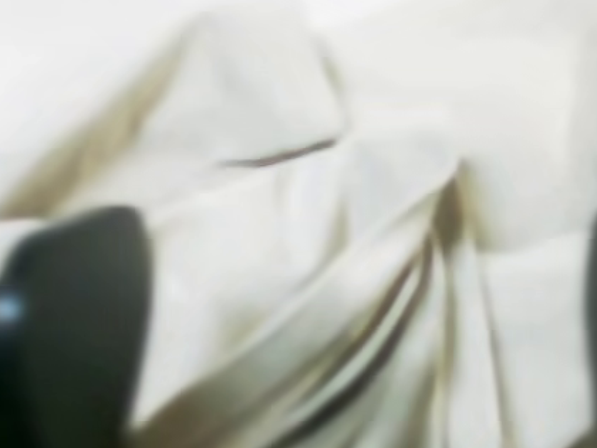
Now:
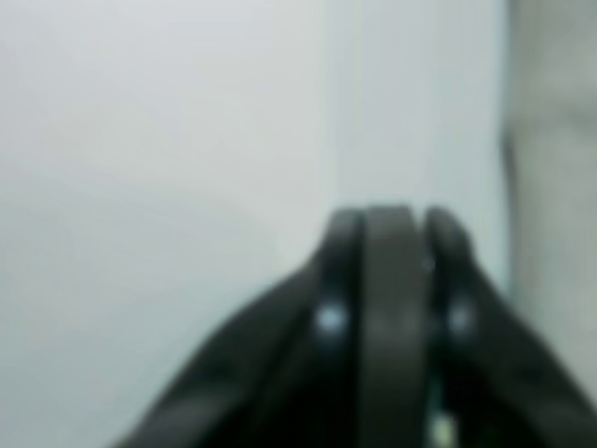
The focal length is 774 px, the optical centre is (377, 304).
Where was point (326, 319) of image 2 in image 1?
moved
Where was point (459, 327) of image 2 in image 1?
on the gripper
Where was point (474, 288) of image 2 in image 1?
on the gripper
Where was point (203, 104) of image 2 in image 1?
out of view
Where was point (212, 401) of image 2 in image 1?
on the gripper
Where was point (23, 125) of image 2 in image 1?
out of view
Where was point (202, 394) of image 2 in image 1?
on the gripper
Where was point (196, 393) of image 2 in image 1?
on the gripper
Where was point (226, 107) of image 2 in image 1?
out of view
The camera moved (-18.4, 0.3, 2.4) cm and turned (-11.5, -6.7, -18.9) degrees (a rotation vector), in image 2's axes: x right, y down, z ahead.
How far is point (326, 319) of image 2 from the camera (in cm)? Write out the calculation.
Match in image 1: it moved, so can't triangulate
Estimated depth ≈ 9.7 cm
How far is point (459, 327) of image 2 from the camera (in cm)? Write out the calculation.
Match in image 1: it moves with the camera, so can't triangulate
Estimated depth ≈ 9.5 cm
